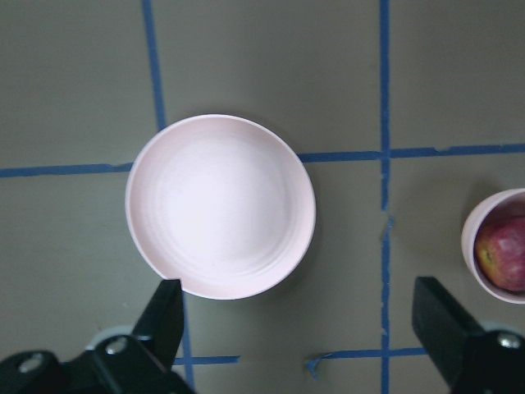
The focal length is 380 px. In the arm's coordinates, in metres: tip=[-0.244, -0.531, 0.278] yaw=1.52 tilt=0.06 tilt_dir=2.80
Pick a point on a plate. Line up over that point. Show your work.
Plate: at (221, 199)
Spot straight below the gripper: (281, 195)
Offset right in the image: about -0.065 m
Offset up in the image: about -0.003 m
Image right, in the arm's axes = (cos(yaw), sin(yaw)) = (cos(1.52), sin(1.52)) = (0.051, 0.999)
Image up, in the arm's axes = (-sin(yaw), cos(yaw)) = (-0.999, 0.051)
Move = offset right * image right + offset up * image up = -0.065 * (0.051, 0.999) + (-0.003) * (-0.999, 0.051) = (0.000, -0.065) m
Target = tip + move = (-0.244, -0.531) + (0.000, -0.065) = (-0.244, -0.596) m
Length of the move = sqrt(0.000^2 + (-0.065)^2) = 0.065 m
Lined up before moving (within 0.02 m)? 0.065 >= 0.02, so no
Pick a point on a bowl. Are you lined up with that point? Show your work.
Bowl: at (500, 200)
Spot straight below the gripper: (281, 195)
Offset right in the image: about 0.217 m
Offset up in the image: about -0.003 m
Image right, in the arm's axes = (cos(yaw), sin(yaw)) = (cos(1.52), sin(1.52)) = (0.051, 0.999)
Image up, in the arm's axes = (-sin(yaw), cos(yaw)) = (-0.999, 0.051)
Move = offset right * image right + offset up * image up = 0.217 * (0.051, 0.999) + (-0.003) * (-0.999, 0.051) = (0.014, 0.217) m
Target = tip + move = (-0.244, -0.531) + (0.014, 0.217) = (-0.230, -0.314) m
Length of the move = sqrt(0.014^2 + 0.217^2) = 0.217 m
Lined up (within 0.02 m)? 0.217 >= 0.02, so no
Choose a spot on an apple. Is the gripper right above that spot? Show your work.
Apple: at (500, 238)
Spot straight below the gripper: (281, 195)
Offset right in the image: about 0.219 m
Offset up in the image: about -0.042 m
Image right, in the arm's axes = (cos(yaw), sin(yaw)) = (cos(1.52), sin(1.52)) = (0.051, 0.999)
Image up, in the arm's axes = (-sin(yaw), cos(yaw)) = (-0.999, 0.051)
Move = offset right * image right + offset up * image up = 0.219 * (0.051, 0.999) + (-0.042) * (-0.999, 0.051) = (0.053, 0.217) m
Target = tip + move = (-0.244, -0.531) + (0.053, 0.217) = (-0.191, -0.314) m
Length of the move = sqrt(0.053^2 + 0.217^2) = 0.223 m
Lined up (within 0.02 m)? 0.223 >= 0.02, so no
